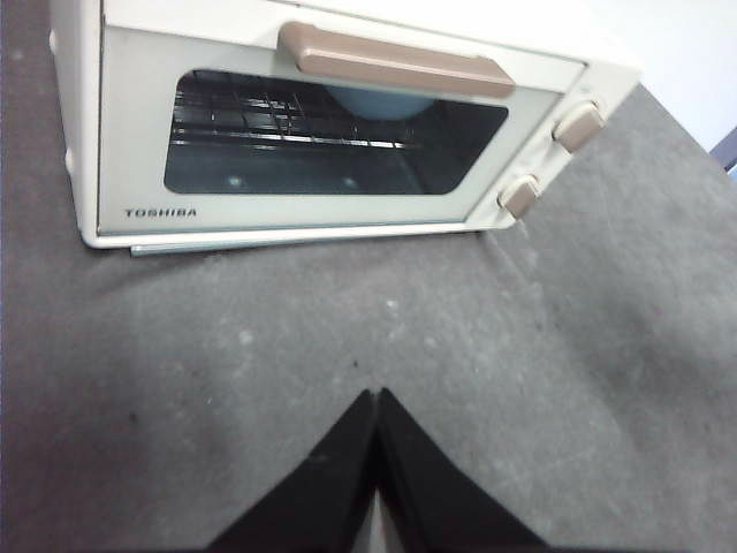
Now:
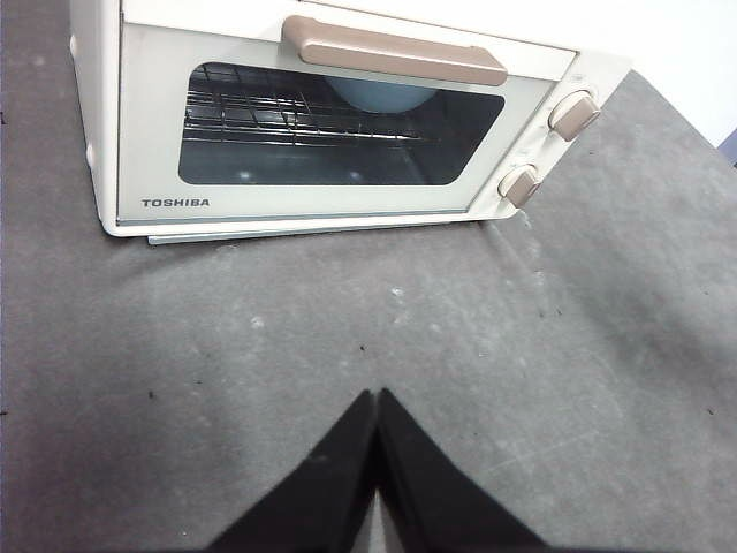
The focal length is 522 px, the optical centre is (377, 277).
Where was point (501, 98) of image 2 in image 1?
[505, 109]
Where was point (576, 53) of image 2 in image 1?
[585, 65]
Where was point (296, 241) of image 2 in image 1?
[288, 250]
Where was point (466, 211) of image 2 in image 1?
[465, 221]
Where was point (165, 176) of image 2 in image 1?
[149, 185]
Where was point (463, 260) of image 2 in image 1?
[459, 271]
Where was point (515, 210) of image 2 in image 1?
[514, 220]
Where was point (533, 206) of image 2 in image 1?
[531, 215]
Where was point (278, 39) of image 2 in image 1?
[273, 46]
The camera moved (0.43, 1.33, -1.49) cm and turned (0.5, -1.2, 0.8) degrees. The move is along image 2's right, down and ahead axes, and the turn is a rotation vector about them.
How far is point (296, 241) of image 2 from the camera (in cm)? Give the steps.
In image 1: (288, 250)
Lens distortion: small
Without the rotation = (288, 250) rotated by (-0.5, 1.2, -0.8) degrees = (299, 256)
Shift in y = 256 - 241 = 15 px
Pixels from centre = 256 - 277 = -21 px
Depth = (focal length * move down - pixels from centre * move ahead) / shift = (522 * 1.33 - (-21) * (-1.49)) / 15 = (694.26 - 31.29) / 15 = 662.97 / 15 = 44.2 cm
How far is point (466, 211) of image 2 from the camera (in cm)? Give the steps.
In image 1: (465, 221)
Lens distortion: small
Without the rotation = (465, 221) rotated by (-0.5, 1.2, -0.8) degrees = (475, 224)
Shift in y = 224 - 211 = 13 px
Pixels from centre = 224 - 277 = -53 px
Depth = (focal length * move down - pixels from centre * move ahead) / shift = (522 * 1.33 - (-53) * (-1.49)) / 13 = (694.26 - 78.97) / 13 = 615.29 / 13 = 47.3 cm
